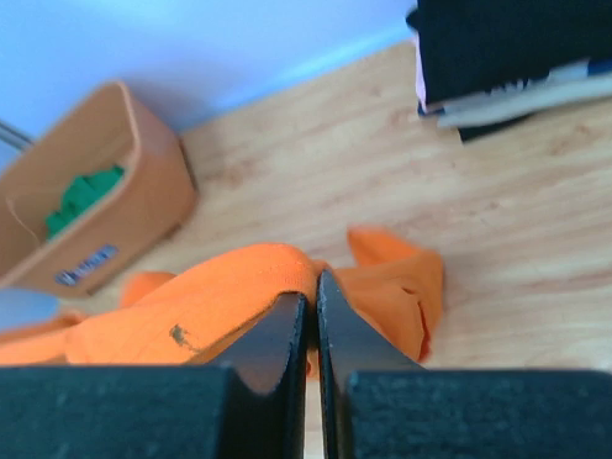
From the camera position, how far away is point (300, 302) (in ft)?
0.388

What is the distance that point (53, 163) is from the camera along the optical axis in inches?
37.14

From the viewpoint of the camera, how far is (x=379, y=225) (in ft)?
2.184

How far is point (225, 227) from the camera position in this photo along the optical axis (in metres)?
0.809

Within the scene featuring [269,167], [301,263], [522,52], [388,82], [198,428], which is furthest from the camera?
[269,167]

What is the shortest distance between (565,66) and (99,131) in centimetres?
80.1

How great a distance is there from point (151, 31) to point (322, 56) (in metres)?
0.289

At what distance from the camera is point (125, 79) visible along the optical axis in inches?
34.61

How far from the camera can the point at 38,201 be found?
977mm

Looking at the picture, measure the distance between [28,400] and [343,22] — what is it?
0.819 m

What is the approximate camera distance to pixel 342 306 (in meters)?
0.114

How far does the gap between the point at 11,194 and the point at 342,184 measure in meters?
0.673

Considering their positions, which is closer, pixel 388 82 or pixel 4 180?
pixel 388 82

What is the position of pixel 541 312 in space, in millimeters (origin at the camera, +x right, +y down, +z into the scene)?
(261, 92, 523)

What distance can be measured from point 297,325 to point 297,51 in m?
0.791

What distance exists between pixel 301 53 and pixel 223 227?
13.03 inches

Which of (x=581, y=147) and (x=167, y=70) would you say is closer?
(x=581, y=147)

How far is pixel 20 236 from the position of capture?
937mm

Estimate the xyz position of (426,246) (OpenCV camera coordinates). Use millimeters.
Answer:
(157, 21, 620)

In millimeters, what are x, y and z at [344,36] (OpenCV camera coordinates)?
(66, -325, 797)

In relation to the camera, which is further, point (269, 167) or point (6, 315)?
point (6, 315)

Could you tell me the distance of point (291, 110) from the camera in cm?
83.9

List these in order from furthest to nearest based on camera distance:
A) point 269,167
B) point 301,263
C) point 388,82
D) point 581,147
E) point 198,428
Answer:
point 269,167 > point 388,82 > point 581,147 > point 301,263 > point 198,428
